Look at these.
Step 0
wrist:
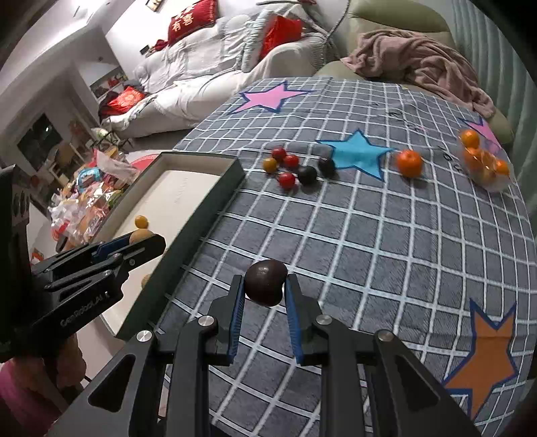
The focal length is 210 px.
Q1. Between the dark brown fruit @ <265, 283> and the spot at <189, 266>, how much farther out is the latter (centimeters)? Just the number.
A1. 12.7

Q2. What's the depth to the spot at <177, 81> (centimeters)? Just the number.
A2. 151.0

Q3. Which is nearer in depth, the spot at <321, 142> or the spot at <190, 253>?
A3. spot at <190, 253>

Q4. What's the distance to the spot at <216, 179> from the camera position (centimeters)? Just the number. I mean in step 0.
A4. 31.4

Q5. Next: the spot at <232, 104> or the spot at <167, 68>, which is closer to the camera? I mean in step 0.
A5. spot at <232, 104>

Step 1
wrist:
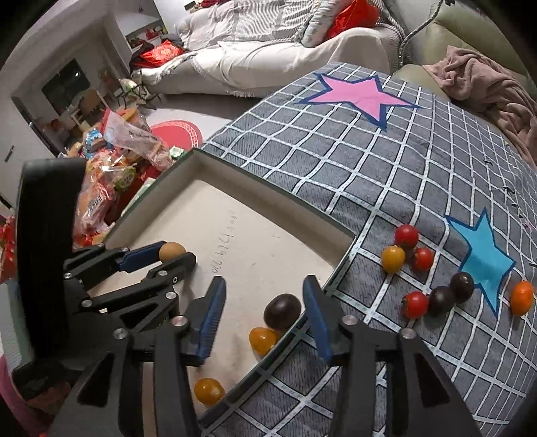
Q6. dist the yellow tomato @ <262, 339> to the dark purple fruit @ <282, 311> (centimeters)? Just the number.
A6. 2.6

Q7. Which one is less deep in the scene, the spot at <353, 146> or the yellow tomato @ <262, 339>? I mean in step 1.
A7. yellow tomato @ <262, 339>

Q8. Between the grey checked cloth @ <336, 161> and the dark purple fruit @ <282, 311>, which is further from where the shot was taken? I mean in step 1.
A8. grey checked cloth

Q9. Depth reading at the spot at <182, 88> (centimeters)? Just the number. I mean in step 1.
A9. 147.0

